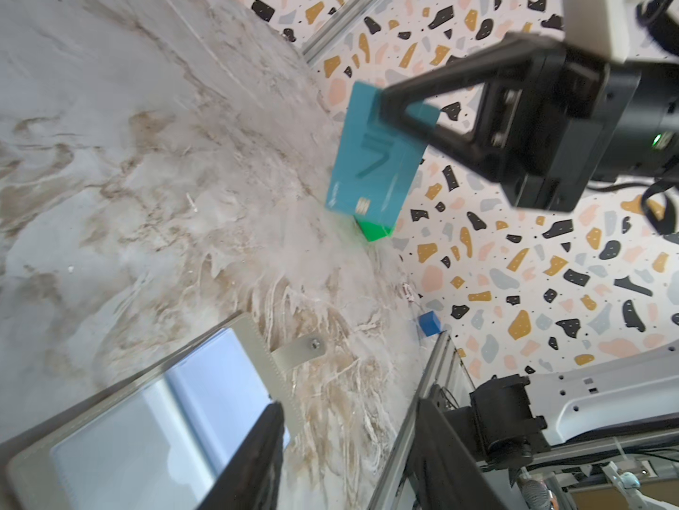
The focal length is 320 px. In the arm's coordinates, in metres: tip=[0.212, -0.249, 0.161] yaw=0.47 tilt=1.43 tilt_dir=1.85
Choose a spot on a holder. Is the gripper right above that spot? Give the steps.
Holder: pixel (122, 438)
Spot straight below the gripper: below the image
Gap right in the image ≈ -0.008 m
Gap up in the image ≈ 0.026 m
Image right, in the arm's axes = (cos(yaw), sin(yaw)) = (cos(0.47), sin(0.47)) = (0.892, 0.453)
Image up, in the arm's axes = (-sin(yaw), cos(yaw)) = (-0.453, 0.892)
Move = gap right × image right + gap up × image up = -0.008 × (0.892, 0.453) + 0.026 × (-0.453, 0.892) = (-0.019, 0.020) m
Target = tip + move = (0.212, -0.249) + (-0.019, 0.020) = (0.193, -0.229) m
Distance to move = √((-0.019)² + 0.020²) = 0.028 m
Lined up (within 0.02 m)? 0.028 ≥ 0.02, so no
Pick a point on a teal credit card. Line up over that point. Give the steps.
Teal credit card: pixel (373, 163)
Spot straight below the gripper: below the image
Gap right in the image ≈ 0.011 m
Gap up in the image ≈ 0.149 m
Image right, in the arm's axes = (cos(yaw), sin(yaw)) = (cos(0.47), sin(0.47)) = (0.892, 0.453)
Image up, in the arm's axes = (-sin(yaw), cos(yaw)) = (-0.453, 0.892)
Move = gap right × image right + gap up × image up = 0.011 × (0.892, 0.453) + 0.149 × (-0.453, 0.892) = (-0.058, 0.138) m
Target = tip + move = (0.212, -0.249) + (-0.058, 0.138) = (0.154, -0.111) m
Distance to move = √((-0.058)² + 0.138²) = 0.150 m
Lined up before the move (within 0.02 m)? 0.150 ≥ 0.02, so no
